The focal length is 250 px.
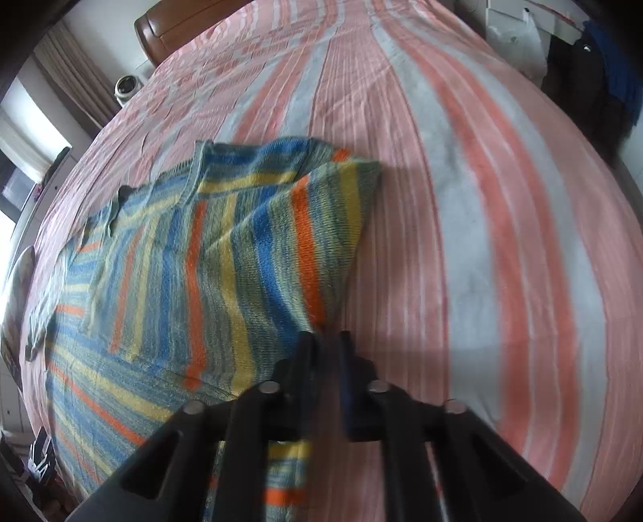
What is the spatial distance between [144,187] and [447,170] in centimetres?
28.0

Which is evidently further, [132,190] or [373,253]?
[132,190]

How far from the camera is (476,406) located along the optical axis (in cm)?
7.8

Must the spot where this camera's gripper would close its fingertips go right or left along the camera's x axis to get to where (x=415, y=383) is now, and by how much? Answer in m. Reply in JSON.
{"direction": "right", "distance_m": 0.035}

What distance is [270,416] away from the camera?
6.6 cm

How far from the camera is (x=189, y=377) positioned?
11.2 centimetres

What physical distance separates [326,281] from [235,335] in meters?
0.051

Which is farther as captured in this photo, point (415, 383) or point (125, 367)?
point (125, 367)

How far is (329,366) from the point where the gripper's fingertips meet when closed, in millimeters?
26

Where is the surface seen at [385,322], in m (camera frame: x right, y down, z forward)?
(0.025, 0.020, 0.102)

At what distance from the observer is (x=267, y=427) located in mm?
63

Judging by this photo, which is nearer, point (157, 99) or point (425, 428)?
point (425, 428)

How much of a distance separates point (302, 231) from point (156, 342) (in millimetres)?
111

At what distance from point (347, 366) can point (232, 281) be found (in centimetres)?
7.3

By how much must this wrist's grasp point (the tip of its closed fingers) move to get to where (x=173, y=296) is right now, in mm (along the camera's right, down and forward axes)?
(-94, -23, 1)

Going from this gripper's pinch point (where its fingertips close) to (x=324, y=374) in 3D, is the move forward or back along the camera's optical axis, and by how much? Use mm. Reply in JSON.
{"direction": "back", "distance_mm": 27}

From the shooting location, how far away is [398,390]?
0.073 m

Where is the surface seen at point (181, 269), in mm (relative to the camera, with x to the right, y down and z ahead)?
(-91, -4, 136)

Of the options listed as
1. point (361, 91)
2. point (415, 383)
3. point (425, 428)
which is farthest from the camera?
point (361, 91)

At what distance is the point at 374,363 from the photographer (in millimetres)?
97

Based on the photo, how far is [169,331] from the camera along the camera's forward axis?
0.121 meters

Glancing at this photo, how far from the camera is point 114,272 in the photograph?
158 millimetres

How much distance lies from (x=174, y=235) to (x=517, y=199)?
218mm

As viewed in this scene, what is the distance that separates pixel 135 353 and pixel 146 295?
4.1cm

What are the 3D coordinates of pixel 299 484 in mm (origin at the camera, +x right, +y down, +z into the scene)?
(-12, 94, 82)

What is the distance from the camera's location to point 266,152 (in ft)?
0.504

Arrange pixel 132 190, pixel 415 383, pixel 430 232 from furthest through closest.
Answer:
pixel 132 190
pixel 430 232
pixel 415 383
